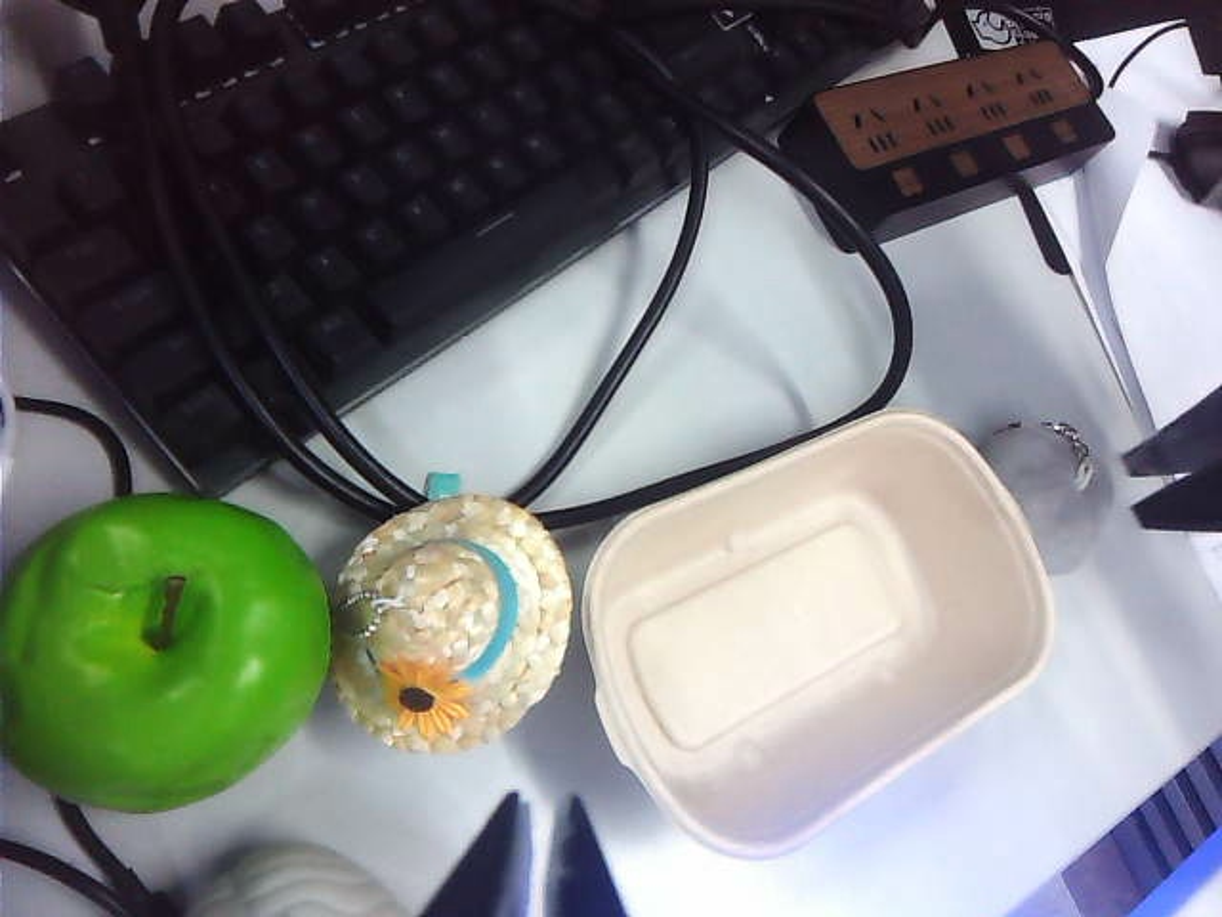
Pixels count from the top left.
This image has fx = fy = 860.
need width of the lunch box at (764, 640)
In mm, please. The lunch box at (764, 640) is approximately 113 millimetres in width.
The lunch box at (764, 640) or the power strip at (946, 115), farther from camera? For the lunch box at (764, 640) versus the power strip at (946, 115), the deeper object is the power strip.
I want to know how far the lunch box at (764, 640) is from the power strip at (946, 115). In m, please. The distance from the lunch box at (764, 640) to the power strip at (946, 115) is 0.29 metres.
